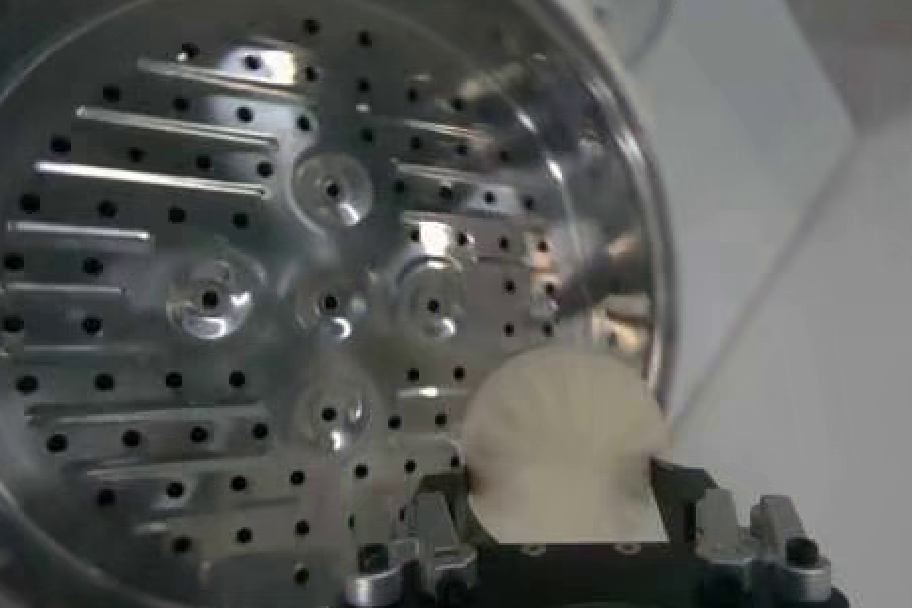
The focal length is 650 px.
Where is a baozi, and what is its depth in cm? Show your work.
Location: (560, 446)
Opposite edges: (463, 442), (665, 442)
Size in the image = 665 − 463 = 202 px
True size ≈ 7.4 cm
Depth = focal length × true size ÷ size in the image = 650 × 7.4 ÷ 202 = 23.8 cm
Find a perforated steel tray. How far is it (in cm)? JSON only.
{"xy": [252, 294], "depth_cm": 28.3}
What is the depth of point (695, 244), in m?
0.61
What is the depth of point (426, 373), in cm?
32.3
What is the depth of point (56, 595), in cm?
22.8
